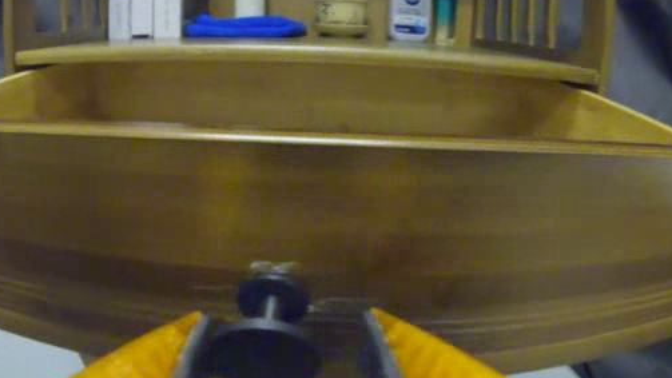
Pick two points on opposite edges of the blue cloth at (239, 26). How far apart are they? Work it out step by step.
Physical span: about 14.4 cm
Opposite edges: (187, 26), (303, 26)
Span in the image = 303 - 187 = 116 px
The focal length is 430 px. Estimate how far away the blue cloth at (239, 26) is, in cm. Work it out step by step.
Depth = focal length * physical span / span in the image = 430 * 14.4 / 116 = 53.4 cm
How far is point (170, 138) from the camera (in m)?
0.133
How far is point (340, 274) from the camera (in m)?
0.148
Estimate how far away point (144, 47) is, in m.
0.343
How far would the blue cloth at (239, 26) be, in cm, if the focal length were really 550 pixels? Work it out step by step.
Depth = focal length * physical span / span in the image = 550 * 14.4 / 116 = 68.3 cm
